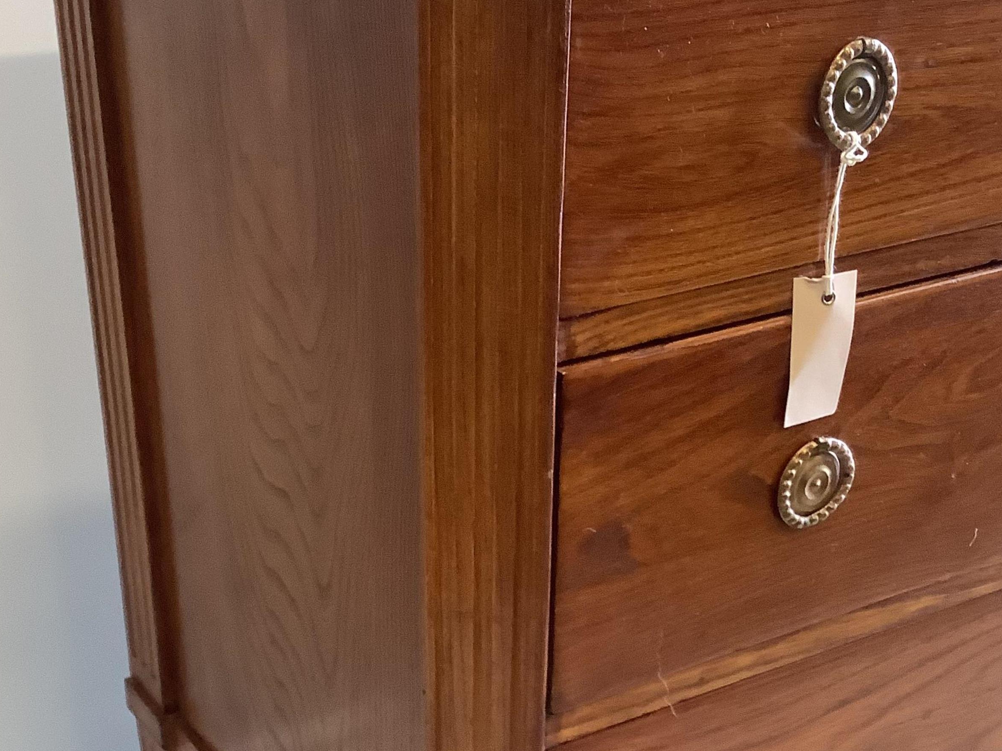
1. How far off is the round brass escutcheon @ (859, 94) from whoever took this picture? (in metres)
0.816 m
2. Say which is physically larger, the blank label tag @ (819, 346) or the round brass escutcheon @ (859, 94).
the blank label tag
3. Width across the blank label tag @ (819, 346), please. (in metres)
0.022 m
